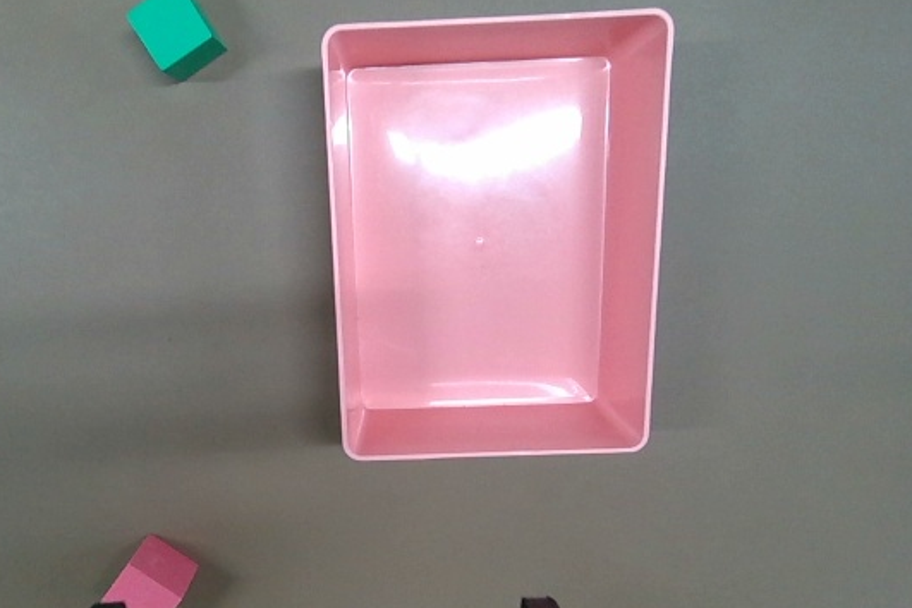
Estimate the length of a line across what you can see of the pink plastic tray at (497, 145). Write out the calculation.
True span ≈ 32.4 cm
Edge pixels: (496, 19), (519, 452)
Apparent span = √((519 - 496)² + (452 - 19)²) = 434 px
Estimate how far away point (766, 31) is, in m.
0.53
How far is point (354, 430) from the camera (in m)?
0.55
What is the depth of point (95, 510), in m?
0.66
